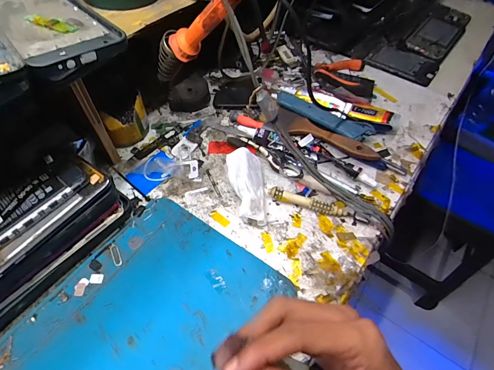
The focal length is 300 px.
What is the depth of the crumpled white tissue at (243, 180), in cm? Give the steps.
Edge pixels: (242, 147), (257, 222)
Physical size ≈ 9.1 cm
Size in pixels = √((257 - 242)² + (222 - 147)²) = 76 px
Depth = focal length · physical size / size in pixels = 300 · 9.1 / 76 = 35.9 cm
